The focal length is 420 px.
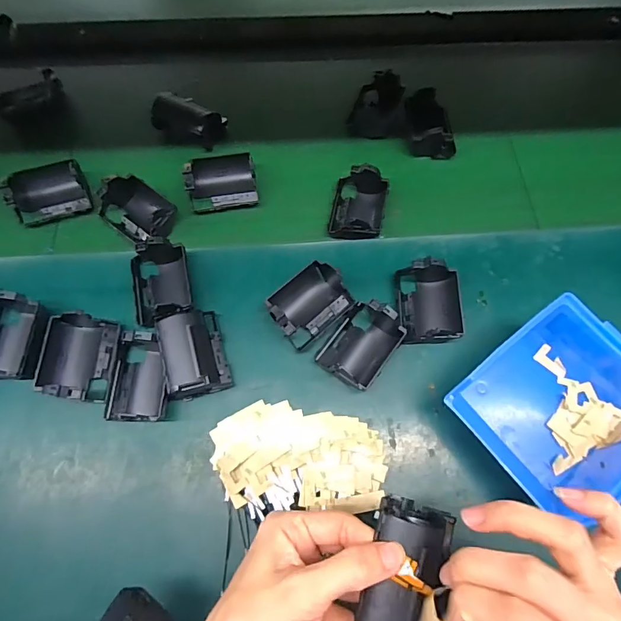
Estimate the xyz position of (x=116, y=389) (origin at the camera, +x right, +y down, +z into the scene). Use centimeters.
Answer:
(-16.5, 6.7, 35.4)

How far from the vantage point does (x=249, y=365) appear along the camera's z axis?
0.370 meters

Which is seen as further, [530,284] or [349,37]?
[349,37]

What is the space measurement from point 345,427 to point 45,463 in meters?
0.247

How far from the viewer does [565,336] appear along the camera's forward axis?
37.3 cm

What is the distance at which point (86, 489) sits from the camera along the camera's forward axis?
336 millimetres

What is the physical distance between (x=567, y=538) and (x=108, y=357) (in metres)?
0.348

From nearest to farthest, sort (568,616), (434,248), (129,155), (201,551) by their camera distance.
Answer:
(568,616), (201,551), (434,248), (129,155)

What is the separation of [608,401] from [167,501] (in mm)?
381

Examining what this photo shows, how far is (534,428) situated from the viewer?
14.01 inches

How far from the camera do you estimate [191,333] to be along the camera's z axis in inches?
13.36

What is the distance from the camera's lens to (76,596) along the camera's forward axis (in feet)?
1.034

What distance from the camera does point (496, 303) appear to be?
0.396 metres

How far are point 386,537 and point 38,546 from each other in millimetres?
274

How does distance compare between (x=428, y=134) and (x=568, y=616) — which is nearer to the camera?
(x=568, y=616)

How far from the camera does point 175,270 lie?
0.397 metres

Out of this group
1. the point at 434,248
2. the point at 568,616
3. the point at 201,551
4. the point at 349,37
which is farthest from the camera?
the point at 349,37

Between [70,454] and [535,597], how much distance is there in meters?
0.336

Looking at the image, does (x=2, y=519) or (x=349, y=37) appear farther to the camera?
(x=349, y=37)

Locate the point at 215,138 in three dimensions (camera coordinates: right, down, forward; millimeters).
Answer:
(-108, -196, 474)

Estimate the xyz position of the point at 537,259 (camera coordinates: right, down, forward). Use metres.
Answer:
(0.226, -0.051, 0.415)

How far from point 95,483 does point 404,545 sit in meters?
0.251

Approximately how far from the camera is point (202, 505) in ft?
1.090
